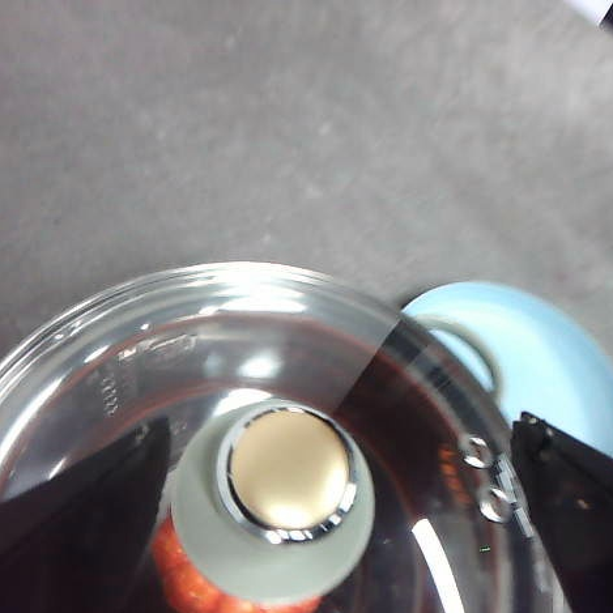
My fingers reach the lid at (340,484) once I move 1 millimetre to the left, 46 millimetres down and 44 millimetres forward.
